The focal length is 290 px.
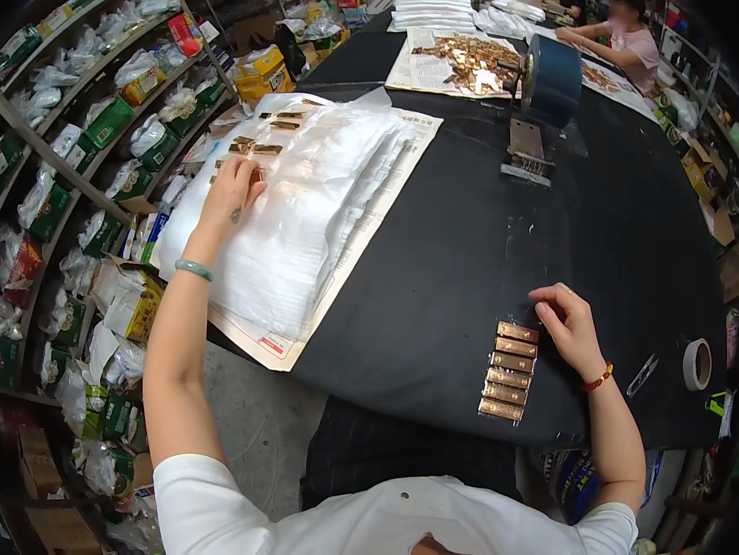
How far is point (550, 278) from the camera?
352 millimetres

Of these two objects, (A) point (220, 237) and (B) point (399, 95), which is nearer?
(A) point (220, 237)

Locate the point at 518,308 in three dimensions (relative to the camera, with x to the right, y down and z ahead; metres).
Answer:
(0.201, 0.039, 0.343)

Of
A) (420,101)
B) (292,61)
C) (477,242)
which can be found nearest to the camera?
(477,242)

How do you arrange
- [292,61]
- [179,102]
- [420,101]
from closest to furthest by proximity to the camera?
[420,101] → [179,102] → [292,61]

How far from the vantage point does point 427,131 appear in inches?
19.13

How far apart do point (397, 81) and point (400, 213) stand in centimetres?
40.8

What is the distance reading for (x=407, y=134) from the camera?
46.3 centimetres

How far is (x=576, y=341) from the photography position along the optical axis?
0.251 metres

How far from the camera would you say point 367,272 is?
393mm

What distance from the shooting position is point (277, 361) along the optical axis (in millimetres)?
351

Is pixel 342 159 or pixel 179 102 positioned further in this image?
pixel 179 102

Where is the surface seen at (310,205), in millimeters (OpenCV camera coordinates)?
(-74, -92, 346)

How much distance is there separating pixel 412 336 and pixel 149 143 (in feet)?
4.688

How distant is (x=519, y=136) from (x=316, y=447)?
0.695 m

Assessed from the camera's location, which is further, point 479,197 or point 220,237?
point 479,197

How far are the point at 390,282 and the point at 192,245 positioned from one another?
0.273 m

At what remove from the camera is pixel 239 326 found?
0.369 meters

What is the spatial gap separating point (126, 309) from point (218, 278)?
2.433 ft

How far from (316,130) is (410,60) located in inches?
19.35

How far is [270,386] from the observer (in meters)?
1.052

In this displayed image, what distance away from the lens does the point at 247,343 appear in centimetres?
36.0

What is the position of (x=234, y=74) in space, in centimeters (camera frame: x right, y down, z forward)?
(-74.9, -117.8, 117.9)
